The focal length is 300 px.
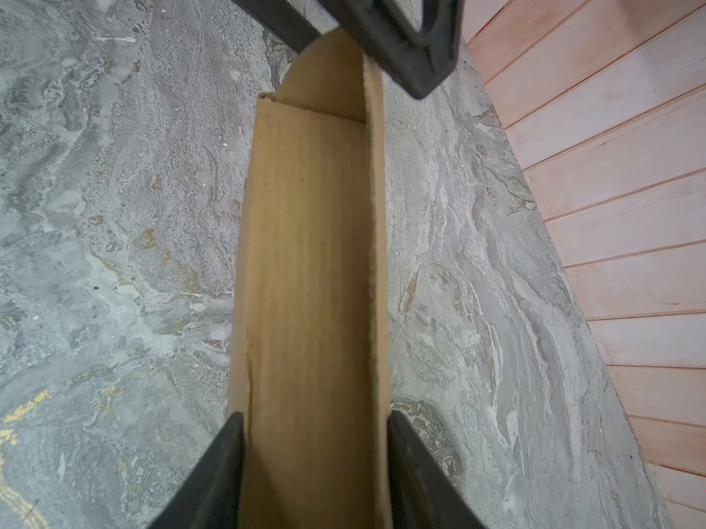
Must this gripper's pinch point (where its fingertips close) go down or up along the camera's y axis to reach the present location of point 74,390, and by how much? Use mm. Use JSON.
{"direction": "down", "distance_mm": 26}

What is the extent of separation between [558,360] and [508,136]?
0.305 metres

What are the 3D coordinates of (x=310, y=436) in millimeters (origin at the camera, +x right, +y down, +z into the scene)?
(-13, 47, 87)

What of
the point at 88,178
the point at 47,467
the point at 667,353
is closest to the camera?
the point at 47,467

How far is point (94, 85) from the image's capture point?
20.2 centimetres

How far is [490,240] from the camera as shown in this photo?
405mm

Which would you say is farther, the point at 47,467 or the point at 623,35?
the point at 623,35

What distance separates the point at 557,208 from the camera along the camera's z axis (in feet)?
1.528

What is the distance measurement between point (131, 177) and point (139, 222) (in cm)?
3.4

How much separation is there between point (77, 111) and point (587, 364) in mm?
630

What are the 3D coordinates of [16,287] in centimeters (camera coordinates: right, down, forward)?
(-21.0, 1.4, 16.0)

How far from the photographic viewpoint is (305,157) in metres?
0.103

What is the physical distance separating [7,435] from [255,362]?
0.192 meters

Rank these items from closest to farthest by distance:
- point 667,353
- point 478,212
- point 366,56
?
point 366,56 → point 478,212 → point 667,353

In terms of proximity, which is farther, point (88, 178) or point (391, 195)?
point (391, 195)

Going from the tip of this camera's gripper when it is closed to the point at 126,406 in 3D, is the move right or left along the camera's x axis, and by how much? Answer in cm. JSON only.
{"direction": "left", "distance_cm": 13.5}

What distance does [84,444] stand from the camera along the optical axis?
0.541 ft

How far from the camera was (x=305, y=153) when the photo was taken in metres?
0.103

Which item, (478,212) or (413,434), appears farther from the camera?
(478,212)

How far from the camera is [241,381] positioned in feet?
0.283

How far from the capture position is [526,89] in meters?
0.447

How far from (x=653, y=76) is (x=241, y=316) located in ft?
1.626

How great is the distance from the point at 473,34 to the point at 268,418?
1.871 feet

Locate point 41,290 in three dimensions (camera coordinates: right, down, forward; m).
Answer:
(-0.200, 0.016, 0.166)

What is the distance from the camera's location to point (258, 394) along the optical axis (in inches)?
3.34

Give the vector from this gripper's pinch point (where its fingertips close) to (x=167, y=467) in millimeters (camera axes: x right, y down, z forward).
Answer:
(-110, 78, 91)

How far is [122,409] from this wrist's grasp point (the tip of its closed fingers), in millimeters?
166
